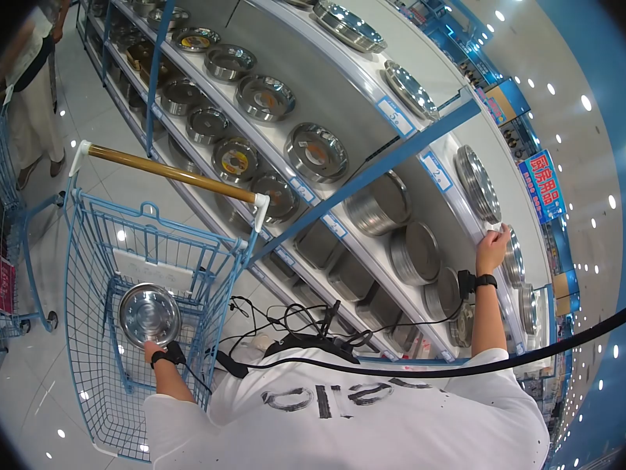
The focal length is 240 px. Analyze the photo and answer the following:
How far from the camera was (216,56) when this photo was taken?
0.621 metres

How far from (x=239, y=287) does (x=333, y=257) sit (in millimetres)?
626

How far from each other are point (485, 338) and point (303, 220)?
2.152 ft

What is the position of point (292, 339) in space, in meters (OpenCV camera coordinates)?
(-0.045, 0.221, 0.478)

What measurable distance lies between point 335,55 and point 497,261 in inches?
23.90

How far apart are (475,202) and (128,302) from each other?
1029 millimetres

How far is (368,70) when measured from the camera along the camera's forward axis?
434mm

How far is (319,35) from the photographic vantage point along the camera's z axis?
1.320ft

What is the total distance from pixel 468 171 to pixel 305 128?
493mm

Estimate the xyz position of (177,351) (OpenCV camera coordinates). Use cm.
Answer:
(-35.6, 29.9, 49.9)

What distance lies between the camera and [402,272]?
78.1 cm

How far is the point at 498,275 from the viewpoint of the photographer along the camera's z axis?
20.91 inches

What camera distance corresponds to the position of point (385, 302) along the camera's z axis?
1.119 m

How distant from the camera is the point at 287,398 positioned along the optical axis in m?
0.242

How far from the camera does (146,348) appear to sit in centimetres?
49.0

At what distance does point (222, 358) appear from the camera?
1.741 ft

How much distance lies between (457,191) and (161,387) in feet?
2.605

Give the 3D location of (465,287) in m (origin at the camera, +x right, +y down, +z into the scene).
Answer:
(0.352, 0.121, 0.468)
